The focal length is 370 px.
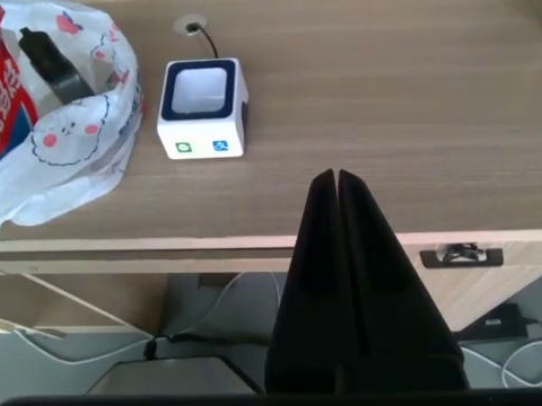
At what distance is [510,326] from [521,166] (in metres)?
0.790

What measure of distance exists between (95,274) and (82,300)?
0.193ft

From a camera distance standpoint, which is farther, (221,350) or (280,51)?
(221,350)

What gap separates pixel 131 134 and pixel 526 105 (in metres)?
0.534

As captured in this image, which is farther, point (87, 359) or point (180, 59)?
point (87, 359)

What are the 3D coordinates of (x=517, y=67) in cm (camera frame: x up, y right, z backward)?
(19.8, 35.9, -50.2)

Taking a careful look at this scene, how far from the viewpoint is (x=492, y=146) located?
0.442 metres

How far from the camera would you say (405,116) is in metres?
0.478

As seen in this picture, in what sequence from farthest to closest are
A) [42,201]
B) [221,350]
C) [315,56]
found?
[221,350], [315,56], [42,201]

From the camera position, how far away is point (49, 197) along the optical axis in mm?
430

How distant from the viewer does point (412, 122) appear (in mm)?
473

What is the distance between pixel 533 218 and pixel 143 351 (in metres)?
0.984

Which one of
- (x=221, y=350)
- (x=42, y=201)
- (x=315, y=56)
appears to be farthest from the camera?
(x=221, y=350)

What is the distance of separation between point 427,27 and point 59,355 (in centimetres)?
118.6

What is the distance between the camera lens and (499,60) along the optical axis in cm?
51.1

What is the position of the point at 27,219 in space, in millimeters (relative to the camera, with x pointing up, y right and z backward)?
(-19, -278, -449)

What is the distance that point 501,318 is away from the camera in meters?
1.003

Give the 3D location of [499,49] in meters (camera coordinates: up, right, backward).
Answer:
(0.232, 0.344, -0.522)

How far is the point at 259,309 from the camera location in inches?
40.62

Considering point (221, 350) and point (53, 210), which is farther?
point (221, 350)

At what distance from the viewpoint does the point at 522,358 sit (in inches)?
38.34

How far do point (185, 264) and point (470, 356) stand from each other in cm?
90.7

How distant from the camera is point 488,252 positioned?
1.495 ft
